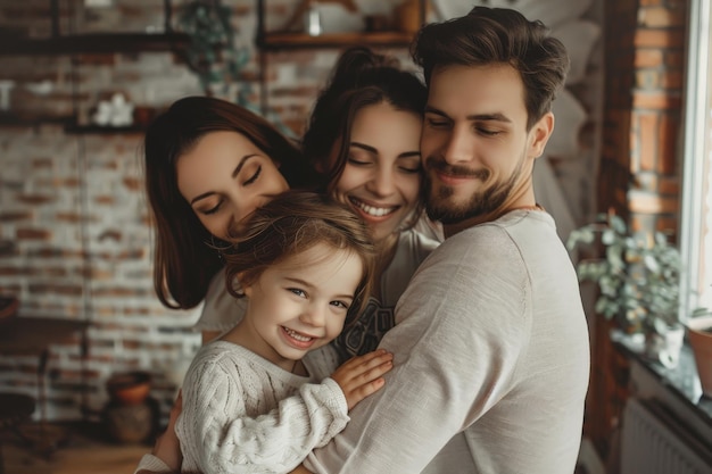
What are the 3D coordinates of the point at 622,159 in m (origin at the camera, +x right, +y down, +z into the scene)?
(1.25, -0.36, 3.13)

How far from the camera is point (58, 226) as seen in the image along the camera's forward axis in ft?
14.8

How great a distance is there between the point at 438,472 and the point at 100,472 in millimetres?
3215

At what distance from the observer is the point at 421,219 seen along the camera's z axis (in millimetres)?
1792

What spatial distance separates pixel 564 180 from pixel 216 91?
219 cm

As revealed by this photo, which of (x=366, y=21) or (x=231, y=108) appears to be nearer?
(x=231, y=108)

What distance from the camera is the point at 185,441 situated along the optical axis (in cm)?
129

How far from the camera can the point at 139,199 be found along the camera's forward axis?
439 cm

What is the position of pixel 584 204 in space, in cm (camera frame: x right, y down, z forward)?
(130, -19, 381)

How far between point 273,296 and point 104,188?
3.45 m

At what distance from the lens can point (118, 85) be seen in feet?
14.2

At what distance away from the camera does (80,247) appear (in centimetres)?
449

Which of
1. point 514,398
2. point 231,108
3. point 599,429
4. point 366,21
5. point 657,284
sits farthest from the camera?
point 366,21

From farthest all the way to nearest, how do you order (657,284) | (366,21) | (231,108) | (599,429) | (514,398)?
(366,21) → (599,429) → (657,284) → (231,108) → (514,398)

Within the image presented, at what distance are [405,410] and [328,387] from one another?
0.17 metres

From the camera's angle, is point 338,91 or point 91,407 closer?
point 338,91

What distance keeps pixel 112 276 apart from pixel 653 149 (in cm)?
338

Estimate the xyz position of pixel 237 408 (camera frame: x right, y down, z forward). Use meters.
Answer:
(-0.22, 0.31, 1.22)

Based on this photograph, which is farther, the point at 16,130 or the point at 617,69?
the point at 16,130

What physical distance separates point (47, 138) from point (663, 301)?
3863 millimetres

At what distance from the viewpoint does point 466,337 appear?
1.04 m

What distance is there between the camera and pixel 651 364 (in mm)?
2588

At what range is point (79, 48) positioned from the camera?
4.23 m
